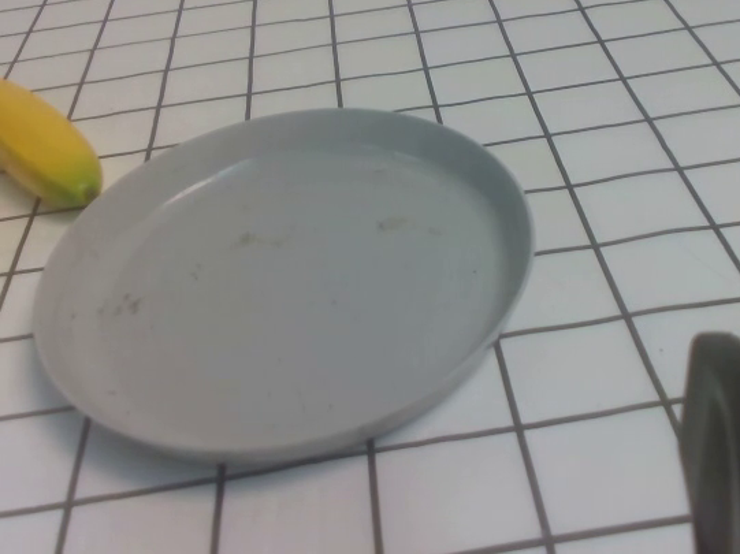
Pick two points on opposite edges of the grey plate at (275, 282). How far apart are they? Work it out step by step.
Actual size ~ 18.9 cm
Edges: (34, 339), (531, 236)
Apparent size = sqrt((531 - 34)**2 + (339 - 236)**2) = 508 px
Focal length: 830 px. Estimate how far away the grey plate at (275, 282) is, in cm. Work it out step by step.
Distance = focal length * actual size / apparent size = 830 * 18.9 / 508 = 30.9 cm
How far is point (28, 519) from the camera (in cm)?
27.1
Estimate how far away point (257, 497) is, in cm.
26.8
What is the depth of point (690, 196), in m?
0.36
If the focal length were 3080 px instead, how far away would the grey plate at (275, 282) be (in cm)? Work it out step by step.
Distance = focal length * actual size / apparent size = 3080 * 18.9 / 508 = 114.6 cm
